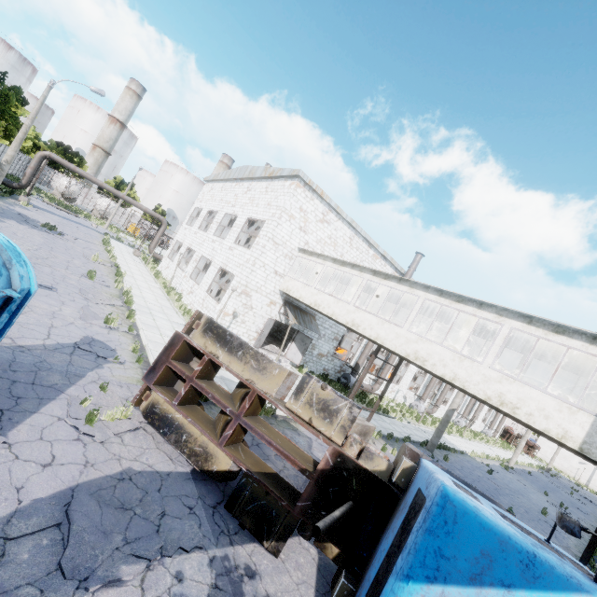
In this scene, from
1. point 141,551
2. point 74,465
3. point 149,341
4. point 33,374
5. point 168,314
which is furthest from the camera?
point 168,314

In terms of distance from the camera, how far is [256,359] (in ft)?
22.7

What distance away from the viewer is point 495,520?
10.9 feet

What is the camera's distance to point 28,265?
5629 mm

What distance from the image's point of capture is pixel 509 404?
8.94m

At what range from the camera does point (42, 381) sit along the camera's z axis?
21.9 ft

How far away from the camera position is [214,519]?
5.63 m

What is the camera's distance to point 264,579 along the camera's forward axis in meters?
5.02

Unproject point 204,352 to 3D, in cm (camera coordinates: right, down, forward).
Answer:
(-221, 126, 704)

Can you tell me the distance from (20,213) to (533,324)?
103 ft

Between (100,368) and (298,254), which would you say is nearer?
(100,368)

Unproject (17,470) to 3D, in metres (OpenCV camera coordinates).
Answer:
(-4.31, 2.64, 4.57)

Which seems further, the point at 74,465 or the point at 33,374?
the point at 33,374

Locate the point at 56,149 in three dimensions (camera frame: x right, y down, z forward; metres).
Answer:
(-47.67, -29.30, 58.78)

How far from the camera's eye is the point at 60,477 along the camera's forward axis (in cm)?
483

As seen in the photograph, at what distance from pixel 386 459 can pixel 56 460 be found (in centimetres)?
598

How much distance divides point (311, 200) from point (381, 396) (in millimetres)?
12419

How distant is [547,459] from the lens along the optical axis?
64188 mm

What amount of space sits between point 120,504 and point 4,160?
23289 millimetres

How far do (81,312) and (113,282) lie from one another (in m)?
7.41

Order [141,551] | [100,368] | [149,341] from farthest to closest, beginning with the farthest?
[149,341]
[100,368]
[141,551]

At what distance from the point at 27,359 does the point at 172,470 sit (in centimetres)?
449

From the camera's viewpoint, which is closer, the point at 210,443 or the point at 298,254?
the point at 210,443
